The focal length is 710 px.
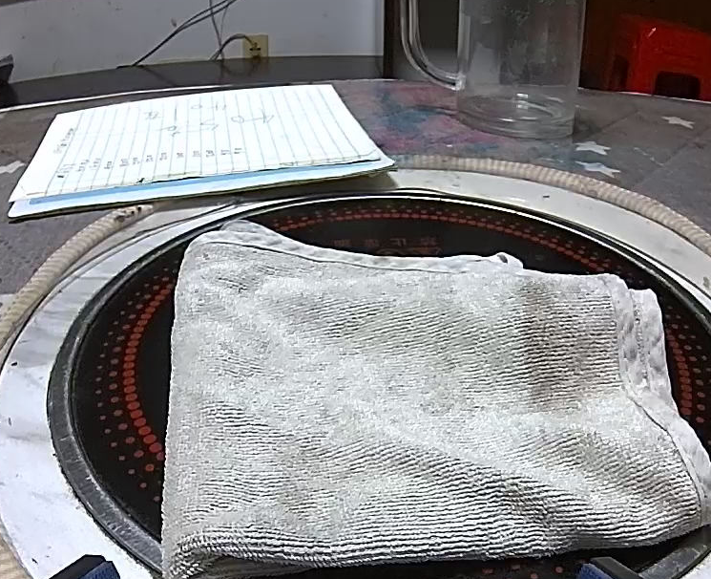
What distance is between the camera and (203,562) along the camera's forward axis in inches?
5.55

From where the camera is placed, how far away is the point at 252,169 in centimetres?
34.0

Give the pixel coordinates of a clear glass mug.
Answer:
[520,32]

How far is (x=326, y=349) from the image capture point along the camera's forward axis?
0.670 feet

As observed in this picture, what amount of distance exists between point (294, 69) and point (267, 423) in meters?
2.06

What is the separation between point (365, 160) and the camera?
0.35m

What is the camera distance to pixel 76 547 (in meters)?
0.15

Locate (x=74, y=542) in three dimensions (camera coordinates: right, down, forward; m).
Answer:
(-0.067, 0.058, 0.153)

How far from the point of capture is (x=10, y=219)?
30.8cm

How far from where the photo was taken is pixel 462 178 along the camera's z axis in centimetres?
34.9

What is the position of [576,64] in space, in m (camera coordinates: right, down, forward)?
(0.133, -0.140, 0.406)

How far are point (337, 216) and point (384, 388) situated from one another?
133 mm

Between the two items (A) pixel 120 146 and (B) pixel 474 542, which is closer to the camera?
(B) pixel 474 542

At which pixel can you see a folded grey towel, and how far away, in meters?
(410, 423), 0.176 meters

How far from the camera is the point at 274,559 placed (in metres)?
0.14

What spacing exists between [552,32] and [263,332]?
282 millimetres

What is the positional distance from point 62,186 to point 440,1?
25.9 cm

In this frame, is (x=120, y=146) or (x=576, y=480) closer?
(x=576, y=480)

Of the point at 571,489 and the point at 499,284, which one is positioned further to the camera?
the point at 499,284
